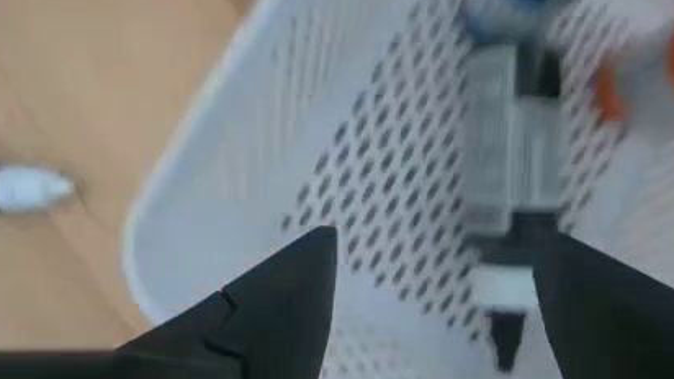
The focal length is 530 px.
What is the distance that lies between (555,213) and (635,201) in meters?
0.055

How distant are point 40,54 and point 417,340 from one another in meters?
0.196

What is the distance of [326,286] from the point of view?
0.310ft

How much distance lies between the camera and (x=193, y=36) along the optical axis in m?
0.225

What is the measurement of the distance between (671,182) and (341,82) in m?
0.144

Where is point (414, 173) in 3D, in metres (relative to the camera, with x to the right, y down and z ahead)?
(0.032, -0.006, 0.217)

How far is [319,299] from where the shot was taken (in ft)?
0.300

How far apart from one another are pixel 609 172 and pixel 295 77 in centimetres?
13.5

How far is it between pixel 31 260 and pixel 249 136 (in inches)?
4.09

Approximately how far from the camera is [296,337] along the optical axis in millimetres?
80

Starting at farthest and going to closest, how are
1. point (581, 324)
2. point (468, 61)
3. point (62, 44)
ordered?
1. point (62, 44)
2. point (468, 61)
3. point (581, 324)

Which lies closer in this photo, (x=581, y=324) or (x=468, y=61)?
(x=581, y=324)

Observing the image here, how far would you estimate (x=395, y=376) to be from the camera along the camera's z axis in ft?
0.715

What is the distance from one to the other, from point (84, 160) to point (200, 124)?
9.7 cm

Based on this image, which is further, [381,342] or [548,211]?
[381,342]

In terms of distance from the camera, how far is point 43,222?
0.760 ft

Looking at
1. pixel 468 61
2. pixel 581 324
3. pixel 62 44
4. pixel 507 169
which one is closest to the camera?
pixel 581 324

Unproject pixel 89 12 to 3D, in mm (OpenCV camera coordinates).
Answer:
(-103, -74, 229)

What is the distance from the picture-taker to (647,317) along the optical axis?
65 mm

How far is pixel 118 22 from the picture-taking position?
22.8 centimetres

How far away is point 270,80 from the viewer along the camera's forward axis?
210 mm

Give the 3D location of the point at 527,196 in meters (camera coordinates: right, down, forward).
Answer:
(0.066, 0.003, 0.178)
